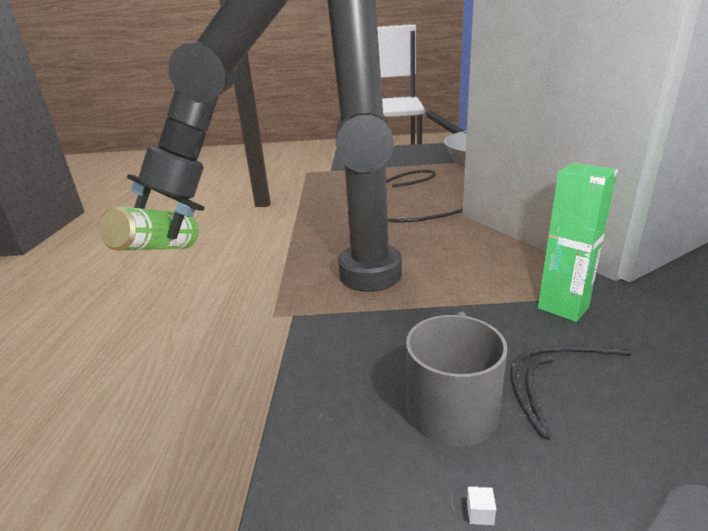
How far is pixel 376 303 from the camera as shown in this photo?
0.605 meters

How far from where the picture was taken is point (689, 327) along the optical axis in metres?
0.523

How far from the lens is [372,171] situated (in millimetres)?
556

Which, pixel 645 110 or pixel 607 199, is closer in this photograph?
pixel 607 199

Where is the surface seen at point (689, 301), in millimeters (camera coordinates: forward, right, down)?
(567, 407, 43)

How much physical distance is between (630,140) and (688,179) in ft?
0.347

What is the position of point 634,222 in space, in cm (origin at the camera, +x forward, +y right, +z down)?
(57.8, 34.6, -5.3)

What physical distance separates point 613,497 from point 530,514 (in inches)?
2.61

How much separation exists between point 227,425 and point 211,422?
49 mm

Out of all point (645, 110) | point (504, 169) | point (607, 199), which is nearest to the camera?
point (607, 199)

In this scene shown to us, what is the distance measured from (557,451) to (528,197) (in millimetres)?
412

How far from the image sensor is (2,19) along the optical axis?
7.158ft

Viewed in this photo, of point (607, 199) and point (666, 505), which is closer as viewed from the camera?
point (666, 505)

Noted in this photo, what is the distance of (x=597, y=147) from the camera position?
583 mm

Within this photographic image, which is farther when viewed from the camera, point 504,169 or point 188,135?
point 504,169

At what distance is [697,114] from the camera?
0.534 metres

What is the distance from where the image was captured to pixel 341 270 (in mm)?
640

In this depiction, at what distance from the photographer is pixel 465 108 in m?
2.458

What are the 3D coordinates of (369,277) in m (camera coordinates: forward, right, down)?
(0.616, 0.020, 0.016)

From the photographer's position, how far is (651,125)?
0.522m

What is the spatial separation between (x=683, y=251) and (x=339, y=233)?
0.511 meters

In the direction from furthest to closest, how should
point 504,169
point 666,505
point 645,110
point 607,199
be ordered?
1. point 504,169
2. point 645,110
3. point 607,199
4. point 666,505

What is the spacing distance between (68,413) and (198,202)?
1.676 meters
